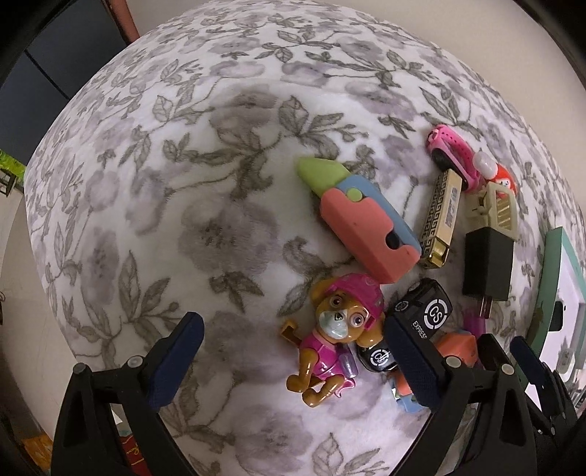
From the lens, the gold harmonica located at column 441, row 219 is about 13.0 centimeters away.
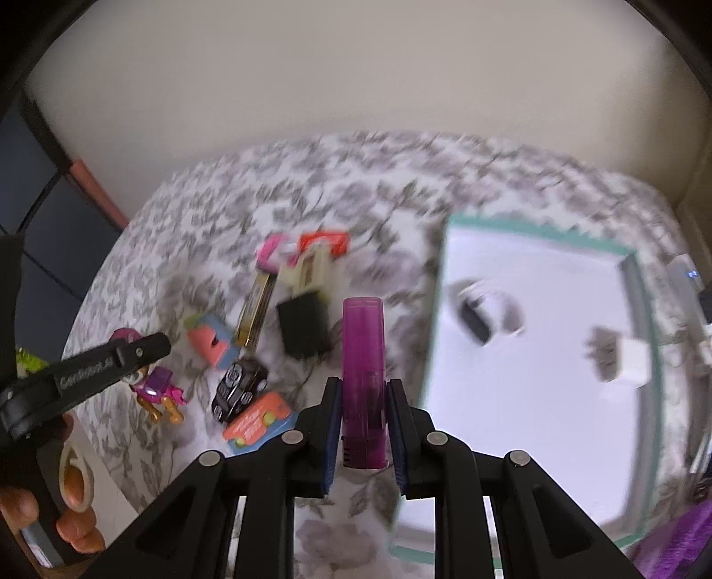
From the lens, the gold bar located at column 256, row 311 is about 26.3 centimeters away.
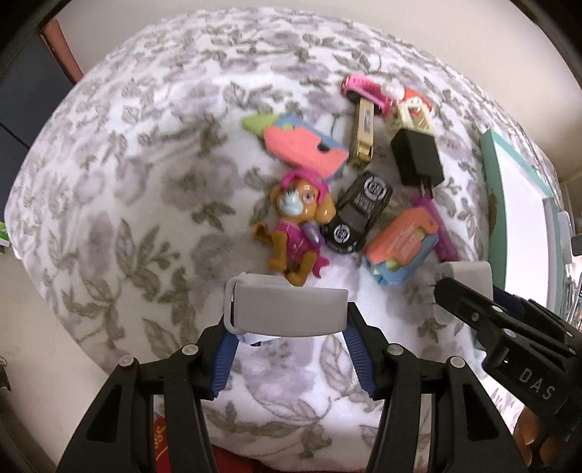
From the lens, the black toy car located at column 358, row 213 is about 15.3 centimeters away.
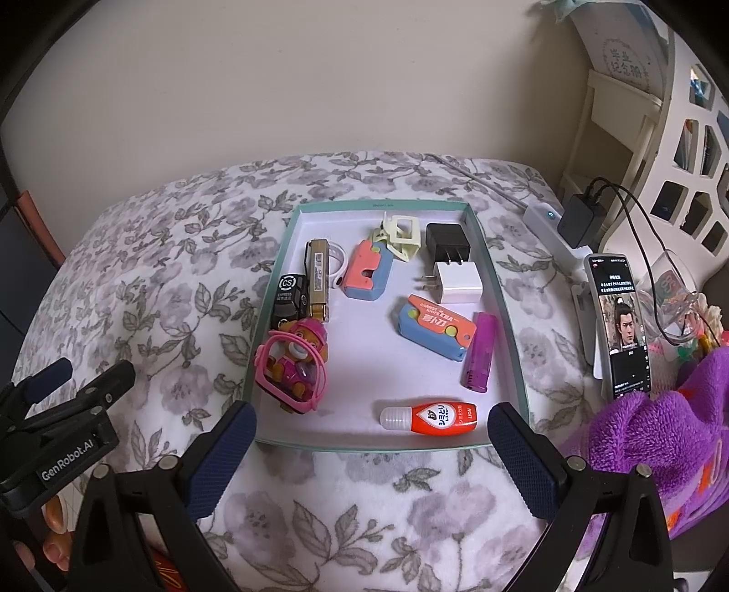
From the lens, the black plug adapter located at column 447, row 248 is about 27.8 centimeters away.
